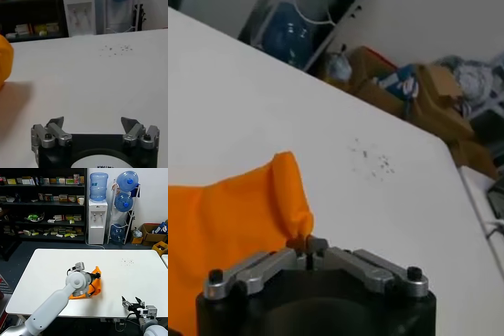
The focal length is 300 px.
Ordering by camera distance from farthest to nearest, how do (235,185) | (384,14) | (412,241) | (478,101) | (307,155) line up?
(478,101) → (384,14) → (412,241) → (307,155) → (235,185)

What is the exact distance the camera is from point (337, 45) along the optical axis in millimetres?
2036

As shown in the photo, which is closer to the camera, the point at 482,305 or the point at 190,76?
the point at 190,76

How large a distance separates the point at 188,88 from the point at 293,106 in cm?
17.6

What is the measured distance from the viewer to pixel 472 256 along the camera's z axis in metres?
0.635

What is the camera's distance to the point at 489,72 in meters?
2.330

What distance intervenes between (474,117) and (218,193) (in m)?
2.541

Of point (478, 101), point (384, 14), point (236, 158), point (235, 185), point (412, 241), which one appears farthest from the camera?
point (478, 101)

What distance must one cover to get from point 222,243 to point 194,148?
13.1cm

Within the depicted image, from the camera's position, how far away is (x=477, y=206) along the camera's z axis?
75.5 cm

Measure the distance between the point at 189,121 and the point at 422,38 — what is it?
2098 mm

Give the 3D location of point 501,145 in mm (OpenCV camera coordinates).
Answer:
(1297, -178, 2601)

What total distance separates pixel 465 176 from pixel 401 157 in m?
0.250

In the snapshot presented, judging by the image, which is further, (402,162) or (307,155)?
(402,162)

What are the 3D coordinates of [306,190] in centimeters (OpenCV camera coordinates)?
(-4.3, 3.1, 42.1)

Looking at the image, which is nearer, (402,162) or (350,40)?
(402,162)

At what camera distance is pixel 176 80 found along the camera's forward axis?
1.191 ft

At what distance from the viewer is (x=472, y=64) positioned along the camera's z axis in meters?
2.347

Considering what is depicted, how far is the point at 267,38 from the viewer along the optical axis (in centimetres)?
157.8

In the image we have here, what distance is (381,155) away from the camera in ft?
1.966

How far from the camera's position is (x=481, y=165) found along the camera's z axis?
2.427 metres

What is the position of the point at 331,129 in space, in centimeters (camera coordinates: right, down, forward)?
(-0.9, -6.7, 53.6)

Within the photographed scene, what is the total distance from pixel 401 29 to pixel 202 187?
2056mm
